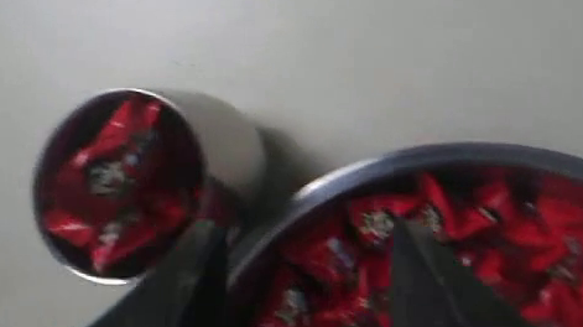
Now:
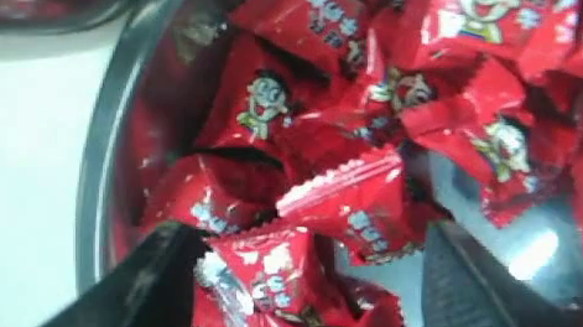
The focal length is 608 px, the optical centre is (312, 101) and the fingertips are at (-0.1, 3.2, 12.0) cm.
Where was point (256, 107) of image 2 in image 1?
[288, 307]
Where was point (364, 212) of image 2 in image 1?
out of view
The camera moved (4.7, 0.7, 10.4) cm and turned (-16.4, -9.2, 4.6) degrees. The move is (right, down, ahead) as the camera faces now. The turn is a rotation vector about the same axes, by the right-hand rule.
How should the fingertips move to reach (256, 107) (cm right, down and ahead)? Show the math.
Match in image 1: (288, 307)
Lens distortion: small
Without the rotation = (288, 307) rotated by (16.4, 9.2, -4.6) degrees = (394, 124)
Disparity in x = 394 - 256 = 138 px
Pixels from centre = 394 - 312 = 82 px
Depth = (focal length * move right - pixels from centre * move ahead) / disparity = (608 * 4.7 - 82 * 10.4) / 138 = (2857.6 - 852.8) / 138 = 2004.8 / 138 = 14.5 cm
Right of the camera = (x - centre x) * depth / focal length = (256 - 312) * 14.5 / 608 = -1.3 cm
Down from the camera = (y - centre y) * depth / focal length = (107 - 101) * 14.5 / 608 = 0.1 cm
Offset = (right, down, depth) - fingertips = (-1.3, 0.1, 14.5) - (-0.1, 3.2, 12.0) = (-1.2, -3.1, 2.5) cm
Would closing now pinch that exact spot? no
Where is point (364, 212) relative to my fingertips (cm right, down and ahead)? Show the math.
Match in image 1: out of view, so can't triangulate
Depth ~ 13.6 cm
Right of the camera = (x - centre x) * depth / focal length = (364 - 312) * 13.6 / 608 = 1.2 cm
Down from the camera = (y - centre y) * depth / focal length = (212 - 101) * 13.6 / 608 = 2.5 cm
Offset = (right, down, depth) - fingertips = (1.2, 2.5, 13.6) - (-0.1, 3.2, 12.0) = (1.3, -0.7, 1.6) cm
Would closing now pinch that exact spot? no
